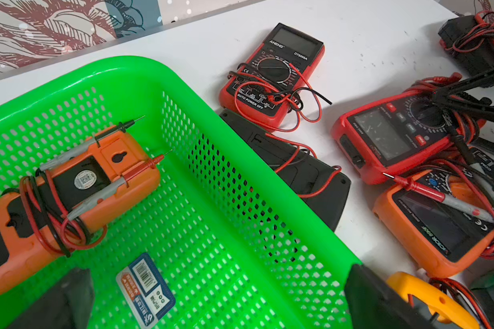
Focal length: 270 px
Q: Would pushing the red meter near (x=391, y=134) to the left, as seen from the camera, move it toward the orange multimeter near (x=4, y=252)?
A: Yes.
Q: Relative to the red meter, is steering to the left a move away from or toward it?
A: Away from.
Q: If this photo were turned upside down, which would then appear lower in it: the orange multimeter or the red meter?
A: The red meter.
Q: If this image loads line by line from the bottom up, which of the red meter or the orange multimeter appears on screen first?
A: The orange multimeter.
